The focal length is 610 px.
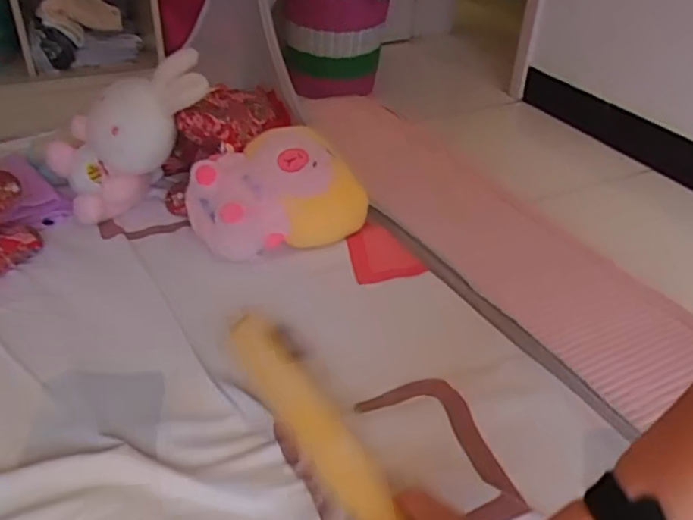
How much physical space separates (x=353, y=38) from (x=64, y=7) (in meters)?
0.820

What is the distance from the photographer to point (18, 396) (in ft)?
1.846

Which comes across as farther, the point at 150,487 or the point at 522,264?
the point at 522,264

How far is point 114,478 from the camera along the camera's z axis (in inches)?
19.73

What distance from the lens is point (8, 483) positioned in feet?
1.595

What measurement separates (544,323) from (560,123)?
1.271 m

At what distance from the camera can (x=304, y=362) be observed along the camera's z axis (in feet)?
1.753

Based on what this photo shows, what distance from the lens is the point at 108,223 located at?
2.547 feet

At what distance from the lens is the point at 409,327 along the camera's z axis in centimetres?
65.4

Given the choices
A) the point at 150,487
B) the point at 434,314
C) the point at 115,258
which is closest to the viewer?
the point at 150,487

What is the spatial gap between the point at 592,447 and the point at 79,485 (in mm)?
435

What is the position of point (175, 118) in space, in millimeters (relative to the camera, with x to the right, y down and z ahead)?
(-210, -174, 748)

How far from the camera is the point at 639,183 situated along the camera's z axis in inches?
62.29

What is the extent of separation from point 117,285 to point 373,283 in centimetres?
30.0

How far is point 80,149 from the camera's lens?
2.672 ft

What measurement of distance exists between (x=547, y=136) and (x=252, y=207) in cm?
124.3

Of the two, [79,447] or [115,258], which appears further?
[115,258]

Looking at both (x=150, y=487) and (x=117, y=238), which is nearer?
(x=150, y=487)

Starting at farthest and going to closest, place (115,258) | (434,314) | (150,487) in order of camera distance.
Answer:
(115,258), (434,314), (150,487)

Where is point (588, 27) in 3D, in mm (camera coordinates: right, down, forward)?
(664, -637, 1667)

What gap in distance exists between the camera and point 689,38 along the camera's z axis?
4.726 feet

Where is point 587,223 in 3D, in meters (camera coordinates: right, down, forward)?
(0.624, -0.093, 1.570)

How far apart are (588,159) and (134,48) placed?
135.1 cm
